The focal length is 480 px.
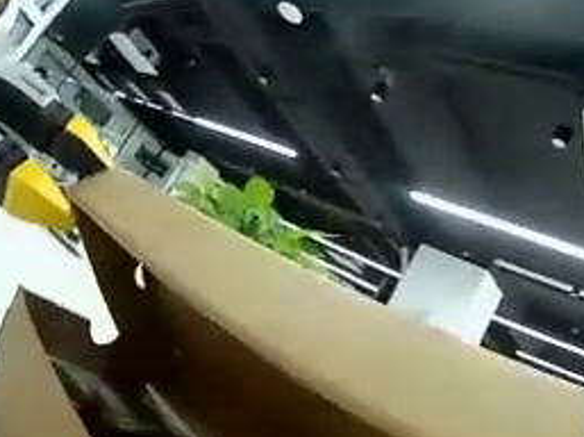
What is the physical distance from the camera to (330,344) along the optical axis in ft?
0.45

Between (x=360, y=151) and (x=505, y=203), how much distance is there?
150.1 cm

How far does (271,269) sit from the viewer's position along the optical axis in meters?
0.18

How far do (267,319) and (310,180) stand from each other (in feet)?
18.98

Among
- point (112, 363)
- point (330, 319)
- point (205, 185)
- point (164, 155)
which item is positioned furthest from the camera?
point (164, 155)

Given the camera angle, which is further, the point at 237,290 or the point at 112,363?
the point at 112,363

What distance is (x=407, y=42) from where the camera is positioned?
291.7 centimetres

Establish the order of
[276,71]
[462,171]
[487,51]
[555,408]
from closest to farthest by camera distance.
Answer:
[555,408] < [487,51] < [462,171] < [276,71]

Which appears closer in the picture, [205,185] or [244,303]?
[244,303]

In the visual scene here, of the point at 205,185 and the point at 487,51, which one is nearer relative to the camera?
the point at 205,185

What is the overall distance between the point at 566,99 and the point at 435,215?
266.6 cm

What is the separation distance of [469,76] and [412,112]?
76.6 centimetres

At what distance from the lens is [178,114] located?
246.38 inches

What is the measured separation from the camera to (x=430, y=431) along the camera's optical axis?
0.10 metres

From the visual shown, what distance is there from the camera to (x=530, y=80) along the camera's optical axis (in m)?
2.47

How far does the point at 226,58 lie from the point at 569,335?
205.57 inches

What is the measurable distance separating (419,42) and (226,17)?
77.25 inches

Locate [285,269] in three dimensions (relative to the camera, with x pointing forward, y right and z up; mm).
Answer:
(179, -3, -19)

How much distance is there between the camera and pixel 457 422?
0.10 meters

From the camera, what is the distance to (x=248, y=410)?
30.0 cm

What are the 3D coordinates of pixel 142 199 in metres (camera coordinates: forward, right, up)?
(0.253, -0.084, 0.011)

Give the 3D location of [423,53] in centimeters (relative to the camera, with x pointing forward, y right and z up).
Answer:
(290.5, 79.3, 107.7)

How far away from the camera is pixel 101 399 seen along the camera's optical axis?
28.0 centimetres
